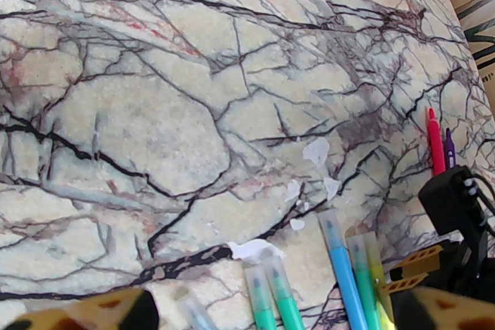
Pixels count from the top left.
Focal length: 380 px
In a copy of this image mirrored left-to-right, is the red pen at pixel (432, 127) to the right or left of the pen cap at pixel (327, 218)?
left

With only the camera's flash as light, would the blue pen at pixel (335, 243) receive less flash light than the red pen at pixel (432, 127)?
no

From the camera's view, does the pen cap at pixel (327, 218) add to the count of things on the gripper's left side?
no

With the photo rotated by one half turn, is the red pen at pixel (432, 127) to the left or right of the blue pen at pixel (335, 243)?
left

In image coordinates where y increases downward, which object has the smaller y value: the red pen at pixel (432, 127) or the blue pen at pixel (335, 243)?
the red pen

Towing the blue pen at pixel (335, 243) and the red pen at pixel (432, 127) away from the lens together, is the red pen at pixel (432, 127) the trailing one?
no

